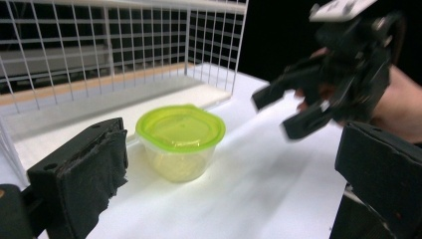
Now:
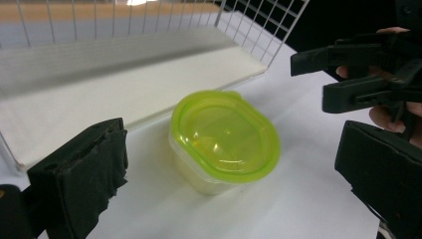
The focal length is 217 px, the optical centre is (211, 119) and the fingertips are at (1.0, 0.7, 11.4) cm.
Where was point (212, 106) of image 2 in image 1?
[170, 115]
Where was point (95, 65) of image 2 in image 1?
[86, 112]
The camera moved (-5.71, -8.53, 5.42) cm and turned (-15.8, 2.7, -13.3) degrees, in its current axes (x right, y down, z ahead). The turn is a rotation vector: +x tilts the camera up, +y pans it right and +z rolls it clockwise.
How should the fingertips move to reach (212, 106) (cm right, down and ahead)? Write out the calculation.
Same point in image 1: (170, 115)
Lens distortion: small
With the camera's turn undone = (170, 115) rotated by (15.8, -2.7, 13.3) degrees = (166, 42)
Shift in y = 42 - 106 = -64 px
Pixels from centre = 42 - 119 = -77 px
Depth = (focal length * move down - pixels from centre * move ahead) / shift = (217 * (-8.53) - (-77) * 5.42) / (-64) = (-1851.01 - (-417.34)) / (-64) = -1433.67 / (-64) = 22.4 cm
Right of the camera = (x - centre x) * depth / focal length = (212 - 211) * 22.4 / 217 = 0.1 cm
Down from the camera = (y - centre y) * depth / focal length = (106 - 119) * 22.4 / 217 = -1.3 cm
From the fingertips = (right, down, depth) - fingertips = (0.1, -1.3, 22.4) - (1.0, 0.7, 11.4) = (-0.9, -2.0, 11.0) cm
Between the fingers? no
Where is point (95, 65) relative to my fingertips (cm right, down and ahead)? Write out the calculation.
Same point in image 1: (86, 112)
Lens distortion: small
With the camera's turn undone = (86, 112) rotated by (15.8, -2.7, 13.3) degrees = (76, 16)
Shift in y = 16 - 65 = -49 px
Pixels from centre = 16 - 119 = -103 px
Depth = (focal length * move down - pixels from centre * move ahead) / shift = (217 * (-8.53) - (-103) * 5.42) / (-49) = (-1851.01 - (-558.26)) / (-49) = -1292.75 / (-49) = 26.4 cm
Right of the camera: about -14.3 cm
Down from the camera: about -6.7 cm
From the fingertips = (right, down, depth) - fingertips = (-14.3, -6.7, 26.4) - (1.0, 0.7, 11.4) = (-15.3, -7.4, 15.0) cm
Between the fingers? no
